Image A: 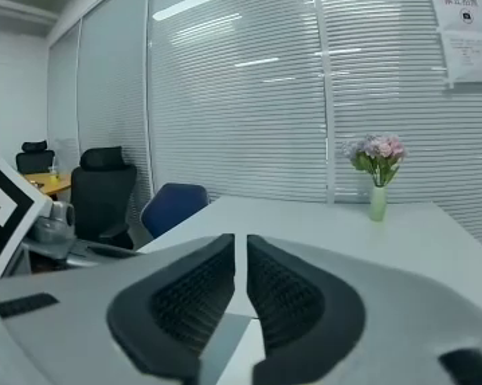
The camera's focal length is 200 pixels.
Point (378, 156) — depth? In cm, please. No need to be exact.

58 cm

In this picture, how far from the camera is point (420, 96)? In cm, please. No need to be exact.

61 cm

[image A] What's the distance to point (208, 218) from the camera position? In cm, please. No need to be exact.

85 cm

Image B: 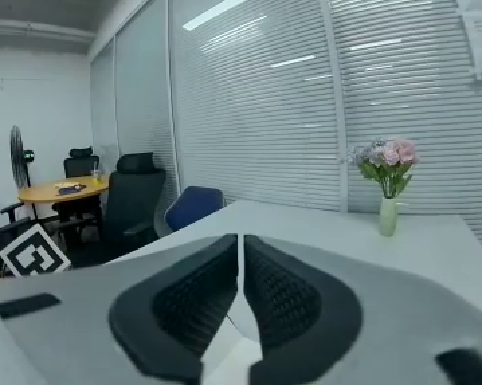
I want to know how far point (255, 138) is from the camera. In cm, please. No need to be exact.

99 cm

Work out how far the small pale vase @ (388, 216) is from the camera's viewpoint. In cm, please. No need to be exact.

58 cm

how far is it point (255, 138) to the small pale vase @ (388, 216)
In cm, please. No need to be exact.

67 cm

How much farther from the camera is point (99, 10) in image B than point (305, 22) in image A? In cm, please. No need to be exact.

113 cm

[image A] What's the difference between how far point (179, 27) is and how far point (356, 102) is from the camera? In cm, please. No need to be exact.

19 cm

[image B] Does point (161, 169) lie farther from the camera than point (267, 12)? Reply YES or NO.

YES

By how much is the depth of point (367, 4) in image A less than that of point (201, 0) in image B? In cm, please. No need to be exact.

35 cm

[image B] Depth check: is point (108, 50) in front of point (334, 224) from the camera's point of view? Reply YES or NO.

NO

